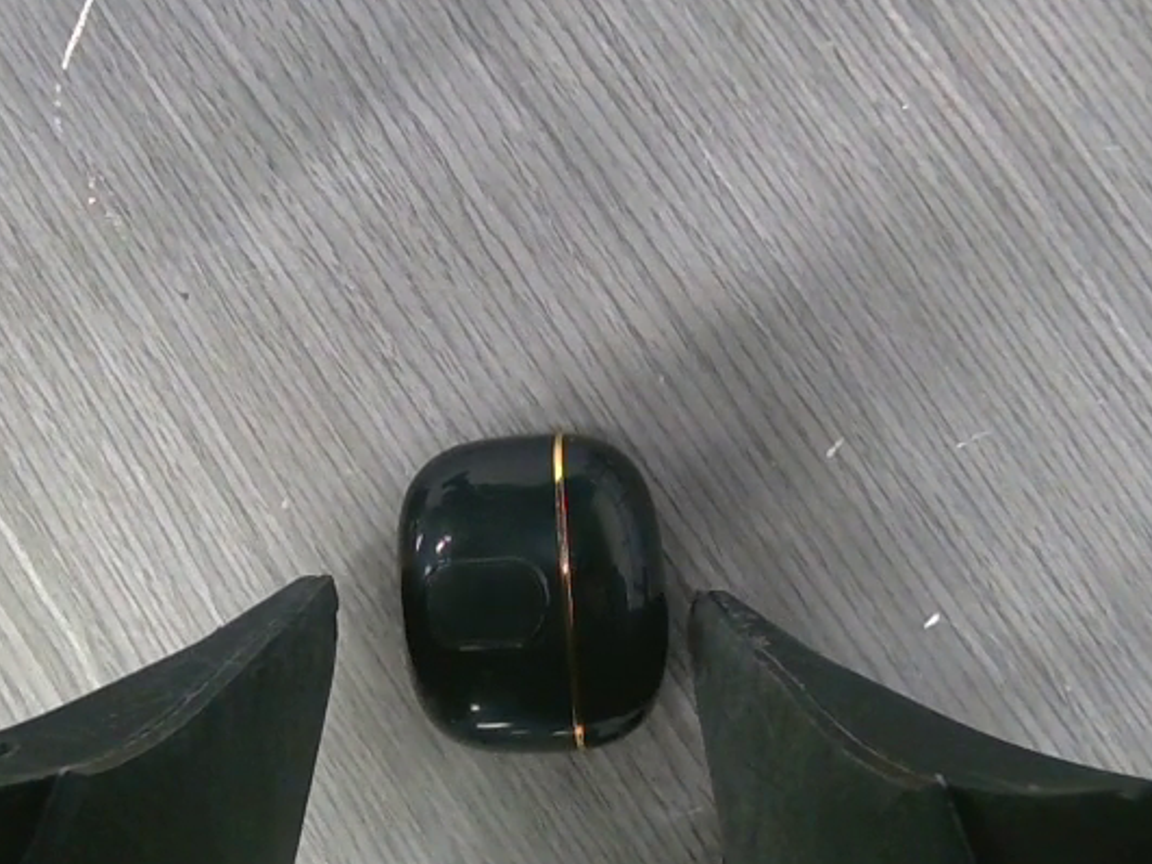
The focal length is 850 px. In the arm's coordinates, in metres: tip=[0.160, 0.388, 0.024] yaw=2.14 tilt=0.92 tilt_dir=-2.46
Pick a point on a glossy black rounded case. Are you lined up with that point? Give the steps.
Glossy black rounded case: at (532, 585)
Where the gripper would land, going straight down: (508, 616)
Offset right in the image ≈ 0.007 m
Offset up in the image ≈ 0.007 m
Image right, in the arm's axes = (cos(yaw), sin(yaw)) = (cos(2.14), sin(2.14)) = (-0.539, 0.842)
Image up, in the arm's axes = (-sin(yaw), cos(yaw)) = (-0.842, -0.539)
Move = offset right × image right + offset up × image up = 0.007 × (-0.539, 0.842) + 0.007 × (-0.842, -0.539) = (-0.010, 0.002) m
Target = tip + move = (0.160, 0.388) + (-0.010, 0.002) = (0.150, 0.390) m
Length of the move = √((-0.010)² + 0.002²) = 0.010 m
Lined up (within 0.02 m)? 0.010 < 0.02, so yes
